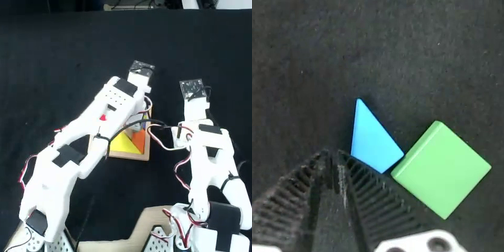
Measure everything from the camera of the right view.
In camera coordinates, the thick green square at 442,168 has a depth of 138 mm.
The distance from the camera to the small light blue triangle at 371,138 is 131 mm.
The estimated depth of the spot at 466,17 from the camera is 137 mm.
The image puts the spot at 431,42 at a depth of 136 mm.
